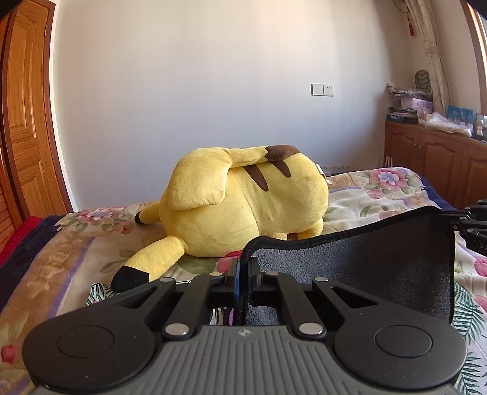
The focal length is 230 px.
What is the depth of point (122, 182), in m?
1.393
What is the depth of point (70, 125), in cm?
114.2
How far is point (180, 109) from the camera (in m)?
1.264
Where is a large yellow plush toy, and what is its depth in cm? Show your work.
Position in the image: (224, 198)
Opposite edges: (195, 150), (225, 255)
Size in pixels = √((225 − 195)² + (255 − 150)²) = 109 px
Real size ≈ 22.3 cm
Depth = focal length × real size ÷ size in pixels = 230 × 22.3 ÷ 109 = 47.1 cm
